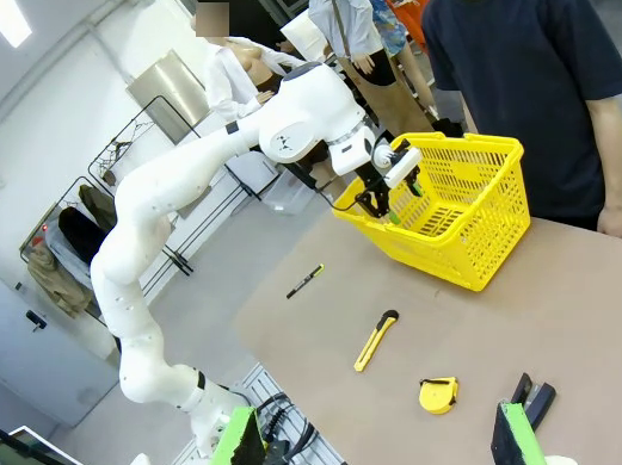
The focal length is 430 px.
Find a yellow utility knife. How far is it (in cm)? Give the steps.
Location: (387, 320)
Opposite edges: (355, 368), (394, 310)
Span in the image = √((394 - 355)² + (368 - 310)²) = 70 px
Actual span ≈ 14.2 cm
Distance = focal length · actual span / span in the image = 430 · 14.2 / 70 = 87.2 cm
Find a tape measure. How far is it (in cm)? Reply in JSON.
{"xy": [437, 391], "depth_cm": 68.2}
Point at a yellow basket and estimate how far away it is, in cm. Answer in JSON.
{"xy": [459, 230], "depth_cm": 65.0}
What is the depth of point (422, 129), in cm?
233.0
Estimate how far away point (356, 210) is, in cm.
93.0
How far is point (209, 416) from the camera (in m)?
1.053
